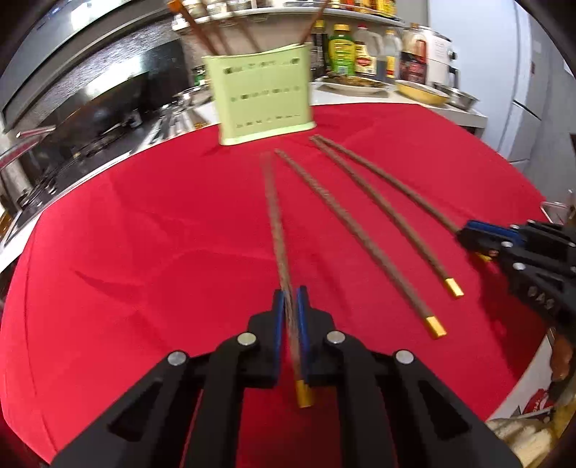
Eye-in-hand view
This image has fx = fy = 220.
> Find the depth of the spot at (111, 229).
1: 127 millimetres 2: 53 millimetres 3: 82 millimetres 4: 197 millimetres
4: 197 millimetres
> Distance of the spot at (379, 173) from the lens?
1: 213 millimetres 2: 325 millimetres
1: 213 millimetres
> At what distance from the camera does the spot at (115, 328) appear?
1: 79 millimetres 2: 50 millimetres 3: 32 millimetres 4: 124 millimetres
4: 124 millimetres
> Work out which of the spot at (274, 76) and the spot at (166, 73) is closer to the camera.
1: the spot at (274, 76) 2: the spot at (166, 73)
1: the spot at (274, 76)
> camera to the spot at (246, 361) distance pls
1: 68 millimetres 2: 173 millimetres 3: 109 millimetres
1: 68 millimetres
> camera to the spot at (424, 261) distance pls
1: 223 millimetres 2: 144 millimetres 3: 346 millimetres 4: 93 millimetres
2: 144 millimetres
> How far are the spot at (111, 229) and the spot at (166, 73) from each other?
1: 1003 millimetres 2: 1471 millimetres 3: 685 millimetres 4: 467 millimetres
3: 685 millimetres
